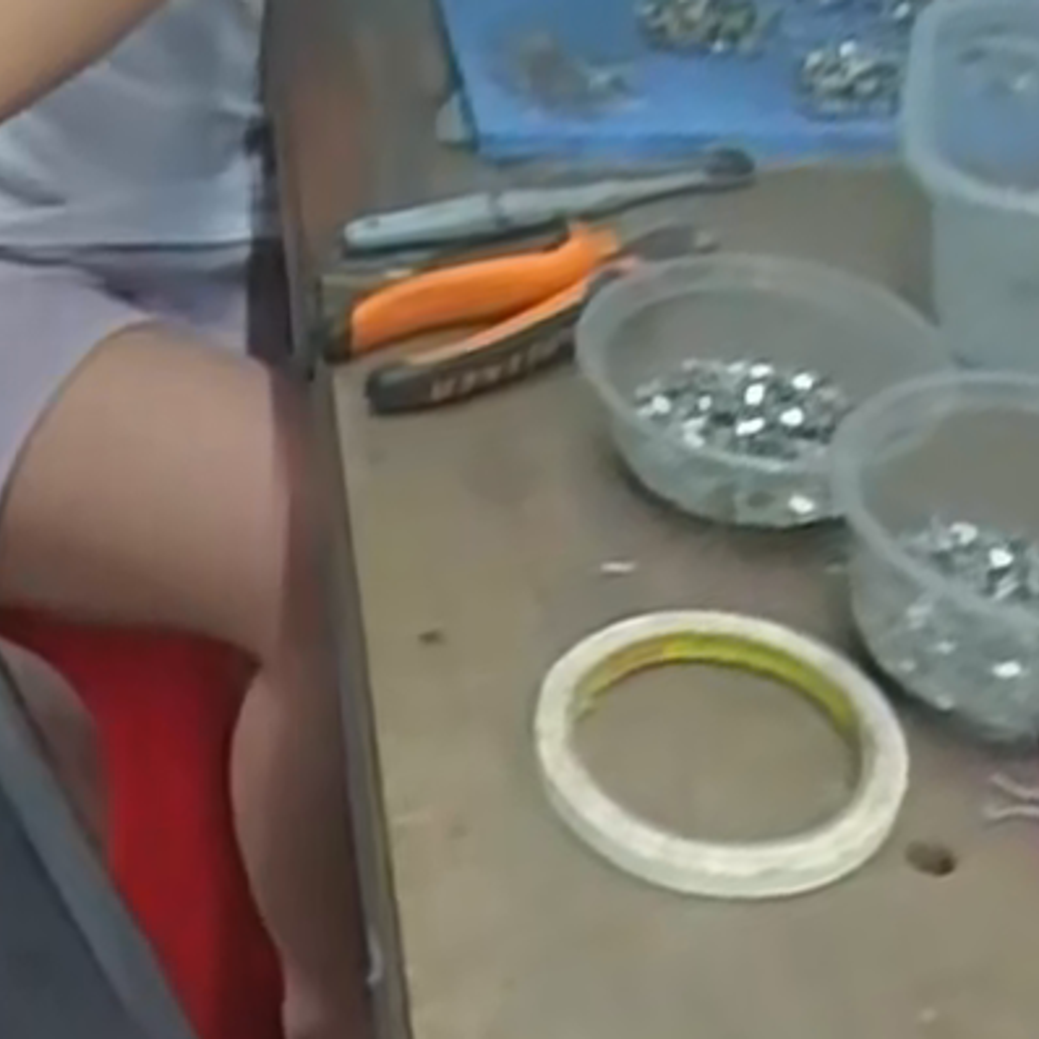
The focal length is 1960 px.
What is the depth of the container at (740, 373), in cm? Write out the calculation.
Endpoints: (576, 363), (952, 363)
Real span: about 12.0 cm
Span in the image = 952 - 576 = 376 px
Depth = focal length * real span / span in the image = 1960 * 12.0 / 376 = 62.6 cm
